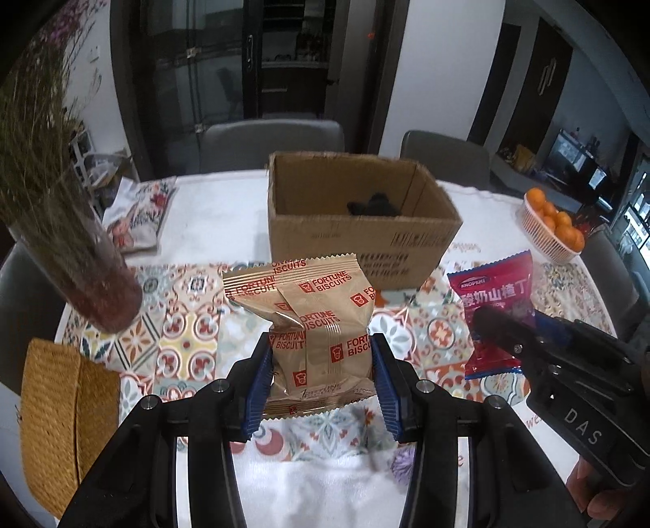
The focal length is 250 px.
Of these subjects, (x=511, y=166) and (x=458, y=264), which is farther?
(x=511, y=166)

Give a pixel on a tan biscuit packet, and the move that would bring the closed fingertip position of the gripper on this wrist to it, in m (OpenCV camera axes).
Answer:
(309, 324), offset (-0.005, -0.017, -0.037)

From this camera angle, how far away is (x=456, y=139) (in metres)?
0.63

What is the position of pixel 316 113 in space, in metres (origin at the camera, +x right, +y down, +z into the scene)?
(-0.074, -2.052, 2.680)

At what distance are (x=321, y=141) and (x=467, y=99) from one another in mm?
1230

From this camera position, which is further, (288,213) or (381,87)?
(381,87)

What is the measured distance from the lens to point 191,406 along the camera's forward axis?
6.4 centimetres

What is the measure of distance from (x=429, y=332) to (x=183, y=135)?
1.67 metres

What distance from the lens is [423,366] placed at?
1.024 feet

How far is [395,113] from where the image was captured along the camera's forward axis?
1151mm

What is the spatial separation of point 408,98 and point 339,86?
434 millimetres

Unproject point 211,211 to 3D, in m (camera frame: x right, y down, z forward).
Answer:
(-0.226, -0.133, 0.466)

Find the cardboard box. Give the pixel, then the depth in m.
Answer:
[361, 239], 0.273 m

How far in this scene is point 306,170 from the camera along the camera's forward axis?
1.135 ft

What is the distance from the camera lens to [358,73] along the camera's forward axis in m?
1.13

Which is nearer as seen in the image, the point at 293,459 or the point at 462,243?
the point at 293,459

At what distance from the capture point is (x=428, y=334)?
1.127 feet

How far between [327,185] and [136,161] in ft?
5.12

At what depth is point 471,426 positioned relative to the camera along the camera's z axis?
0.06 m
